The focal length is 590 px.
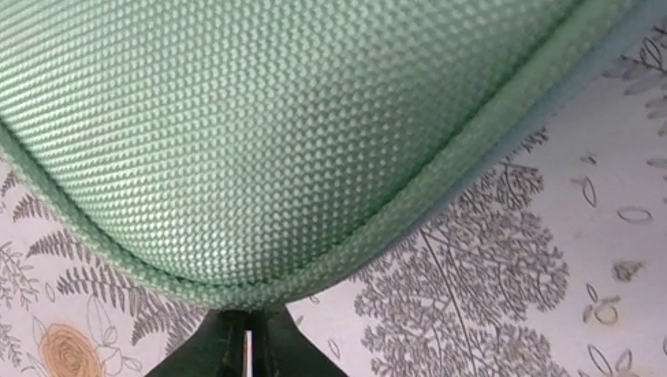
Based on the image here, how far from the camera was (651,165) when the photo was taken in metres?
0.162

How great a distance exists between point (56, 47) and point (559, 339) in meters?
0.157

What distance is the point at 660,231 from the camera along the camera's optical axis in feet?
0.541

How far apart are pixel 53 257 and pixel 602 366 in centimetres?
21.7

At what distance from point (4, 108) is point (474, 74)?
8.3 centimetres

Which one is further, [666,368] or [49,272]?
[49,272]

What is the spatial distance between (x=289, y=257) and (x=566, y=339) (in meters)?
0.115

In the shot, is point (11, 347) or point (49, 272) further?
point (11, 347)

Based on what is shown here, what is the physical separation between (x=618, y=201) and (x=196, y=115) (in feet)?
0.398

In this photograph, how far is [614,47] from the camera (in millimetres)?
88

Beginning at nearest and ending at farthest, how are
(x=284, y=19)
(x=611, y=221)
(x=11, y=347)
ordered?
(x=284, y=19) → (x=611, y=221) → (x=11, y=347)

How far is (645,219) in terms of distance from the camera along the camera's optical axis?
16.6 centimetres

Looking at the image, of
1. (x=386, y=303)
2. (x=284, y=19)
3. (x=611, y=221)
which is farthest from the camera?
(x=386, y=303)

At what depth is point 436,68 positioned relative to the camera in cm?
9.0

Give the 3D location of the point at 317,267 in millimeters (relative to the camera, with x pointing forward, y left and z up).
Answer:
(99, 3, -13)

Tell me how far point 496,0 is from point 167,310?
0.621 ft

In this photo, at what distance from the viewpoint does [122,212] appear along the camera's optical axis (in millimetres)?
102

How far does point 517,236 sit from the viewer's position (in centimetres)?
17.8

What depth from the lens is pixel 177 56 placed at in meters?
0.095

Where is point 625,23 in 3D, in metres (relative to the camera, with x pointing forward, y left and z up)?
(0.086, -0.039, 0.022)

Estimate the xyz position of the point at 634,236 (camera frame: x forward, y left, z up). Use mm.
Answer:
(168, -79, -13)

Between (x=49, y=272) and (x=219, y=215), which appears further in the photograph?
(x=49, y=272)

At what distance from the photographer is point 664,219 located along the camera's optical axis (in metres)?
0.164
